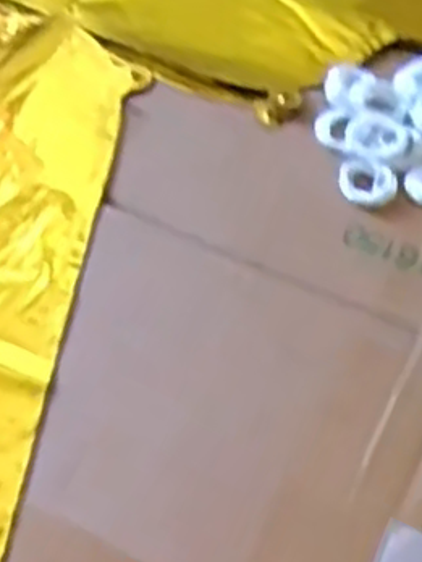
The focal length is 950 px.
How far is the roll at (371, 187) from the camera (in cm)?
44.5
